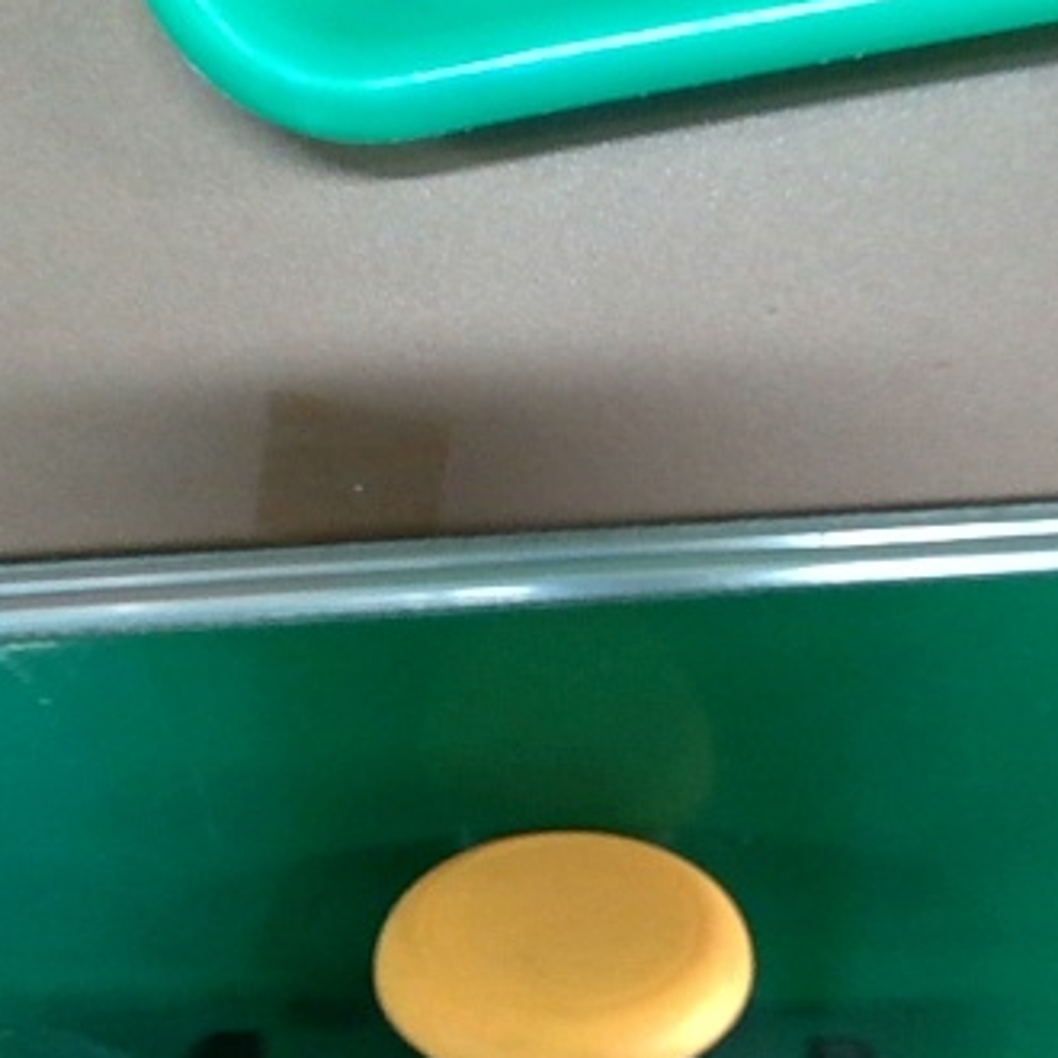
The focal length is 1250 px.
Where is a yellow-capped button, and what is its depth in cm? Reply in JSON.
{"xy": [565, 960], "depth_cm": 12.2}
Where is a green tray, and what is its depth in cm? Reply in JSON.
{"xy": [373, 4], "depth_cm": 17.2}
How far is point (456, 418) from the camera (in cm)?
19.9
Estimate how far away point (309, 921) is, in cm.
14.4
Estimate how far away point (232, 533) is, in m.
0.203
